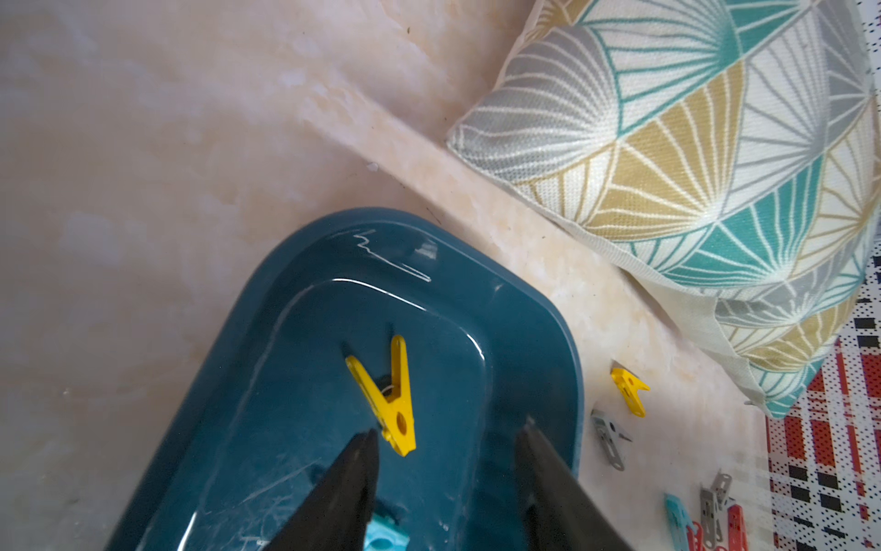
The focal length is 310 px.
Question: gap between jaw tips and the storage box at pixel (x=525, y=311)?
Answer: around 3.3 inches

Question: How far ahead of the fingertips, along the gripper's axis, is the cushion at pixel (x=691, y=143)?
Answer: around 3.5 inches

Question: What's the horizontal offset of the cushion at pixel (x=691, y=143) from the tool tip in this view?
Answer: right: 4.4 inches

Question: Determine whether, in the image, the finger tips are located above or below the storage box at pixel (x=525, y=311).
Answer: below

